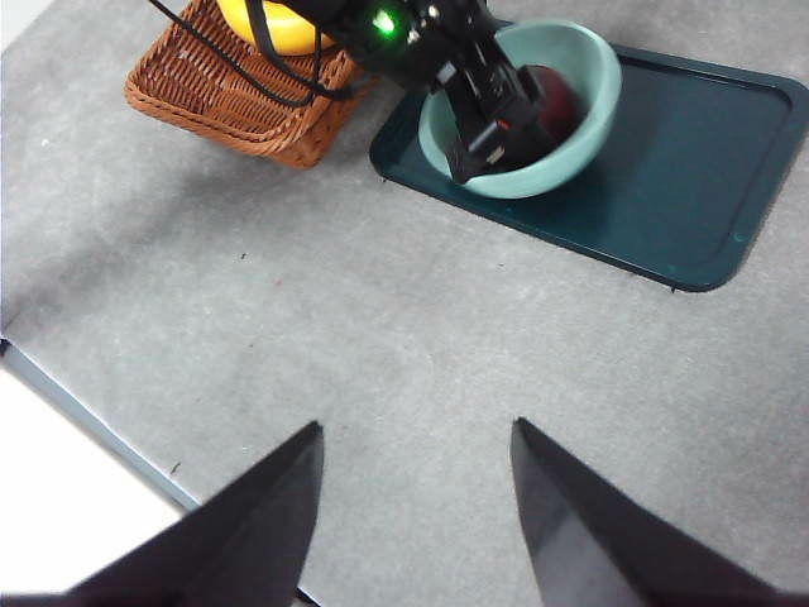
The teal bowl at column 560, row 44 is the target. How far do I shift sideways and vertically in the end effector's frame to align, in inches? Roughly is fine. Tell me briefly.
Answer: You'd move 4 in right and 4 in up.
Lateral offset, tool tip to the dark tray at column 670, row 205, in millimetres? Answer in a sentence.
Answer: For the fingers to line up with the dark tray at column 670, row 205, the hand should shift 159 mm right.
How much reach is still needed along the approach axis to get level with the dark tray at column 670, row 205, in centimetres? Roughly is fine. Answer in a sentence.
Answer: Ignoring sideways offset, the dark tray at column 670, row 205 is ahead of the fingertips along the gripper's axis by 25 cm.
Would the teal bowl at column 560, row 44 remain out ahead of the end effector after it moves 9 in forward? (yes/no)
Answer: yes
